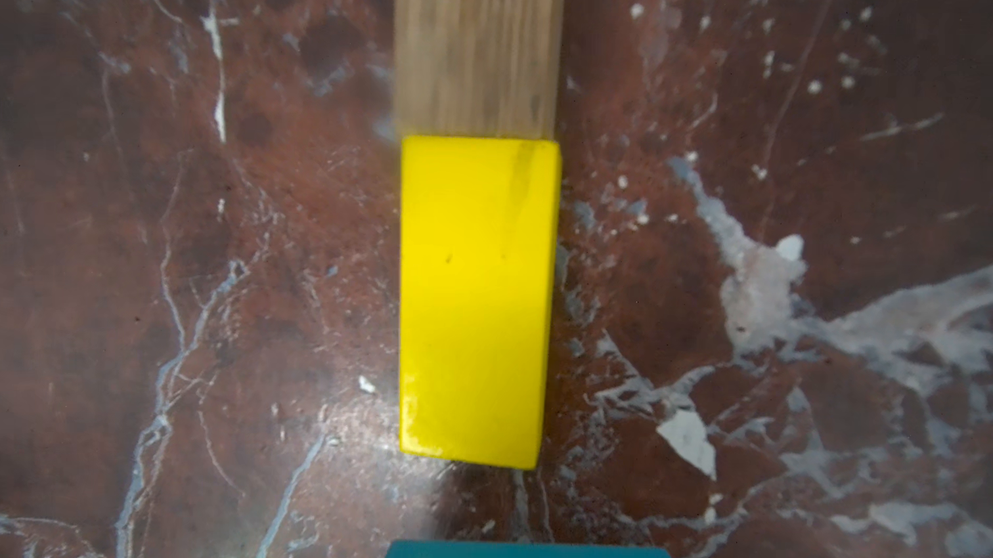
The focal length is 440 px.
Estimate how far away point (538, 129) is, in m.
0.081
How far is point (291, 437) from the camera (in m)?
0.117
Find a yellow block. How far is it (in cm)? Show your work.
Position in the image: (480, 192)
Endpoints: (400, 299), (550, 304)
Size in pixels = √((550 − 400)² + (304 − 299)²) = 150 px
True size ≈ 3.0 cm
Depth = focal length × true size ÷ size in pixels = 440 × 3.0 ÷ 150 = 8.8 cm
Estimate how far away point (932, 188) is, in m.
0.086
